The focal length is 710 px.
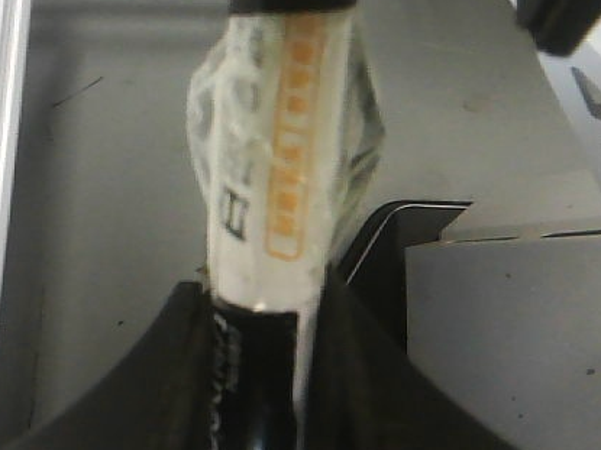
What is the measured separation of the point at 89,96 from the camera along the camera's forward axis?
3.639ft

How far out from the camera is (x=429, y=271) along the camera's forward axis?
824mm

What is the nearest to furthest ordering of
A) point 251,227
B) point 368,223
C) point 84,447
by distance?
point 84,447 → point 251,227 → point 368,223

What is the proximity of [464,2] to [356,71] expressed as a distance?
1184 millimetres

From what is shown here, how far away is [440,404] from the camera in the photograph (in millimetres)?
87

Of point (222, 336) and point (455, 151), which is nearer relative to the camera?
point (222, 336)

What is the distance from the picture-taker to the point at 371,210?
1.101 m

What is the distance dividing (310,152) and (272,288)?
0.020m

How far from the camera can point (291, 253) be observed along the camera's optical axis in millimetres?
99

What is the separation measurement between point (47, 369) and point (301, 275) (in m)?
1.013

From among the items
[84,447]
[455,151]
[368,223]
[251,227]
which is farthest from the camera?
[455,151]

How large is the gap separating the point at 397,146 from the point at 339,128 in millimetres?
1051

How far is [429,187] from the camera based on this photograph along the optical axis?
111.9 centimetres

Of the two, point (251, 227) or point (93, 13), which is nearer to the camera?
point (251, 227)

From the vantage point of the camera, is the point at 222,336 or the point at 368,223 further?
the point at 368,223

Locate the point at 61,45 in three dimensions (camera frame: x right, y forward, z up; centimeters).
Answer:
(-38.9, 112.3, 29.2)

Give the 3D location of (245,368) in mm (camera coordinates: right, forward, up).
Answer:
(-8, 104, -21)

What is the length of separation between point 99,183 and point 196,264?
0.198m

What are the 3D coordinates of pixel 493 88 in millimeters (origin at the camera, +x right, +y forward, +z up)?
(314, 1166, 223)

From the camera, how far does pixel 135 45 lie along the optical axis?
113.2 centimetres

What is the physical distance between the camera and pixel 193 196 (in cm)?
108.6

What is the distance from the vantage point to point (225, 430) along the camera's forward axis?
0.353ft

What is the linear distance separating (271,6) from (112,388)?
51mm
